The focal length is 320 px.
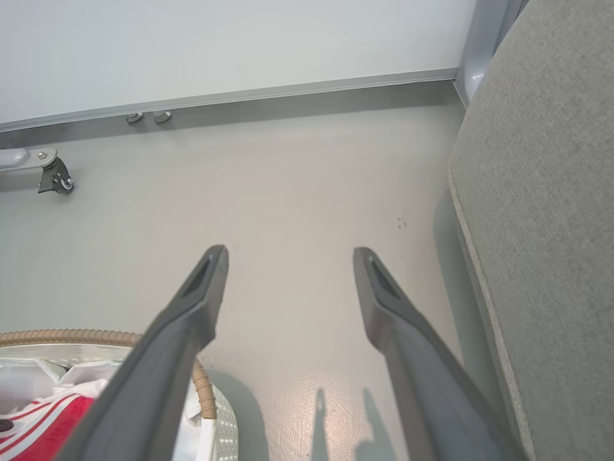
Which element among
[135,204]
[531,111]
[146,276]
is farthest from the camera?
[135,204]

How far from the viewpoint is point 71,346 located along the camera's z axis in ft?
0.853

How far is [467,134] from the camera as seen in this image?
31.2 centimetres

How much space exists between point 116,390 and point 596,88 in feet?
0.789

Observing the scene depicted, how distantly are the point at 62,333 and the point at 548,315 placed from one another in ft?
1.179

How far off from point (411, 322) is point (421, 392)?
0.018 metres

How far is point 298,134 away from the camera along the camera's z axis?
588 mm

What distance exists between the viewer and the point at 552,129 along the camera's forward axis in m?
0.195

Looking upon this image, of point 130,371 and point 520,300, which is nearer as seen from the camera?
point 130,371

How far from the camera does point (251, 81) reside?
0.538 meters

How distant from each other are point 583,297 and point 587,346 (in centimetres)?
2.4

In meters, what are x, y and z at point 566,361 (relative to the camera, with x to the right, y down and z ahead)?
(0.143, 0.072, 0.182)

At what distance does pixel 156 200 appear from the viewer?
53.3 centimetres

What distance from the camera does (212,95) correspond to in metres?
0.556

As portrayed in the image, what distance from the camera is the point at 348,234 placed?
0.460 meters

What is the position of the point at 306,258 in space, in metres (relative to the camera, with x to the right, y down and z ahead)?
(-0.001, 0.039, 0.445)

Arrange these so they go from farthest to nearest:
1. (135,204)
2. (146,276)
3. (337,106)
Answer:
(337,106)
(135,204)
(146,276)

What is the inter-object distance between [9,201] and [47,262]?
0.743ft

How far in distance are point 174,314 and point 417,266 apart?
1.281 ft

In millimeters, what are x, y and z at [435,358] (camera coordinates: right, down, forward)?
(28, 28, 70)

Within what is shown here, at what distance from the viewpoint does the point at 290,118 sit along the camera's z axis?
0.618 metres

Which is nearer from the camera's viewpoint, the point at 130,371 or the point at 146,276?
the point at 130,371

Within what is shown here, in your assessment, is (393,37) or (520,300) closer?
(520,300)
